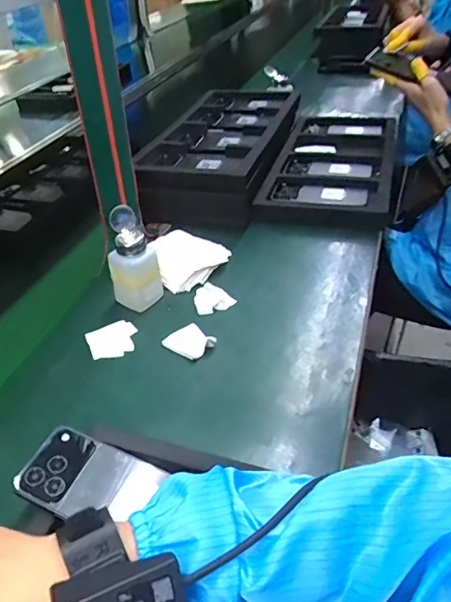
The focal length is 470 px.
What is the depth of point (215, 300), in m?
0.647
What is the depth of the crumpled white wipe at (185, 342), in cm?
59.5
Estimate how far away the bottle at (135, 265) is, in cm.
63.2
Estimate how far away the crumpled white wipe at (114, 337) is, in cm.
61.6
